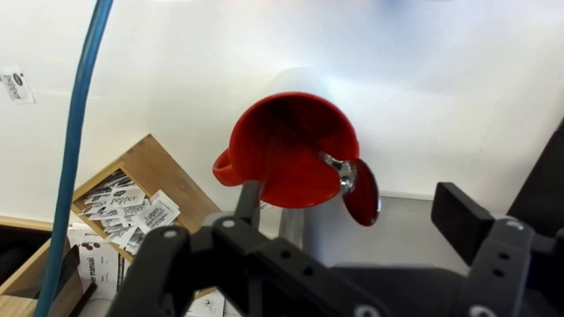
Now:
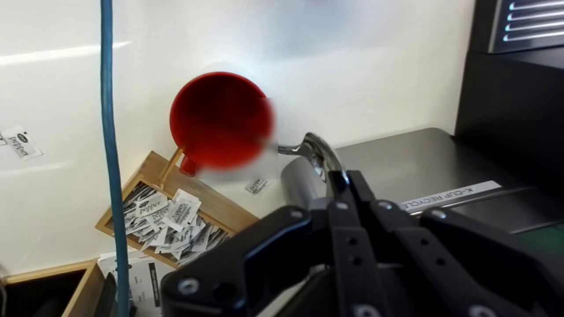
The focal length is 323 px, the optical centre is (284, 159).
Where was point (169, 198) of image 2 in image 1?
[147, 196]
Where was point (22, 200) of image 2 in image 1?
[6, 144]
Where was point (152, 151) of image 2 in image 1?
[150, 135]
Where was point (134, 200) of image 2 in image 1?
[111, 185]
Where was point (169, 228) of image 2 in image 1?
[138, 228]
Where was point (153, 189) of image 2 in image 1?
[132, 180]
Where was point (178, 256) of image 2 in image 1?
hidden
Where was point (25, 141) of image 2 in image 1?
[20, 83]
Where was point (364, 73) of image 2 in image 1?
[416, 119]
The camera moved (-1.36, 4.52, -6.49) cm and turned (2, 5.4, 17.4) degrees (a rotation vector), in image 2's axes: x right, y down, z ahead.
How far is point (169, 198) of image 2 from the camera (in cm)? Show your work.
Match in image 1: (147, 196)
Lens distortion: small
Corrected for the turn = (147, 196) rotated by (-2, -5.4, -17.4) degrees = (129, 255)
Shift in y = 255 − 198 = 57 px
Pixels from centre = 255 − 159 = 96 px
Depth = (focal length × move down − pixels from centre × move ahead) ÷ shift = (323 × 4.52 − 96 × (-6.49)) ÷ 57 = (1459.96 − (-623.04)) ÷ 57 = 2083 ÷ 57 = 36.5 cm
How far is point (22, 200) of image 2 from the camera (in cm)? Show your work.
Match in image 1: (6, 144)
Lens distortion: small
Corrected for the turn = (6, 144) rotated by (-2, -5.4, -17.4) degrees = (-42, 251)
Shift in x = -42 − 22 = -64 px
Pixels from centre = -42 − 284 = -326 px
Depth = (focal length × move right − pixels from centre × move ahead) ÷ shift = (323 × (-1.36) − (-326) × (-6.49)) ÷ (-64) = (-439.28 − 2115.74) ÷ (-64) = -2555.02 ÷ (-64) = 39.9 cm
